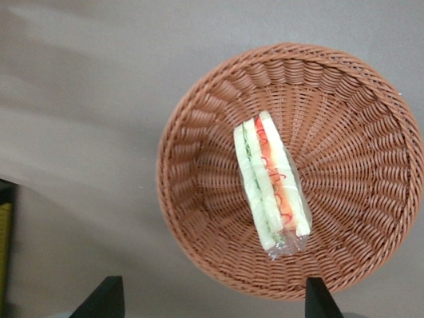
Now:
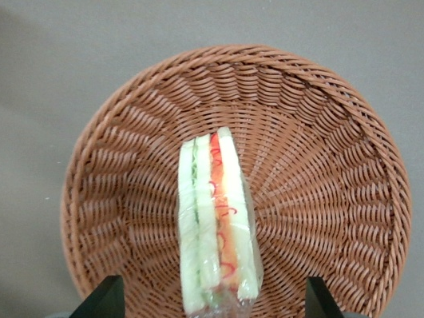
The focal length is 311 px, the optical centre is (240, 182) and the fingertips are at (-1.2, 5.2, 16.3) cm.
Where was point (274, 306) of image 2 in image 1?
[324, 239]
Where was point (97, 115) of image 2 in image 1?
[170, 122]
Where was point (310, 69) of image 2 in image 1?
[326, 54]
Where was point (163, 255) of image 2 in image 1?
[233, 214]
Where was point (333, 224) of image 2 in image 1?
[362, 170]
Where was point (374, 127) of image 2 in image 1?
[385, 90]
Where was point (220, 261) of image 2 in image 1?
[280, 213]
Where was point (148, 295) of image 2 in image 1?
[228, 244]
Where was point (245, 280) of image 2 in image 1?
[300, 223]
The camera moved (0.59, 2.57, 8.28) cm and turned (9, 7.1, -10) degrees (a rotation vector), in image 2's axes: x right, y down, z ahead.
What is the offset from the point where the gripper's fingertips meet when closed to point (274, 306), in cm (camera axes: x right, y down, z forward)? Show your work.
In image 1: (324, 239)
Lens distortion: small
Without the rotation = (324, 239) rotated by (-9, -7.1, 10) degrees = (271, 300)
Parallax in y = 300 - 306 = -6 px, too small to triangulate
Estimated depth: about 30.6 cm
Right of the camera = (x - centre x) * depth / focal length = (274 - 240) * 30.6 / 311 = 3.3 cm
Down from the camera = (y - centre y) * depth / focal length = (306 - 182) * 30.6 / 311 = 12.2 cm
From the fingertips = (right, down, depth) - fingertips = (3.3, 12.2, 30.6) - (-1.2, 5.2, 16.3) = (4.5, 7.0, 14.3) cm
Between the fingers? no
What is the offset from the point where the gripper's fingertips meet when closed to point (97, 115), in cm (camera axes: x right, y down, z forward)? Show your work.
In image 1: (170, 122)
Lens distortion: small
Without the rotation = (170, 122) rotated by (-9, -7.1, 10) degrees = (138, 156)
Parallax in x = 138 - 97 = 41 px
Pixels from centre = 138 - 240 = -102 px
Depth = (focal length * move right - pixels from centre * move ahead) / parallax = (311 * 0.59 - (-102) * 8.28) / 41 = (183.49 - (-844.56)) / 41 = 1028.05 / 41 = 25.1 cm
Right of the camera = (x - centre x) * depth / focal length = (97 - 240) * 25.1 / 311 = -11.5 cm
Down from the camera = (y - centre y) * depth / focal length = (115 - 182) * 25.1 / 311 = -5.4 cm
From the fingertips = (right, down, depth) - fingertips = (-11.5, -5.4, 25.1) - (-1.2, 5.2, 16.3) = (-10.3, -10.6, 8.8) cm
Between the fingers? no
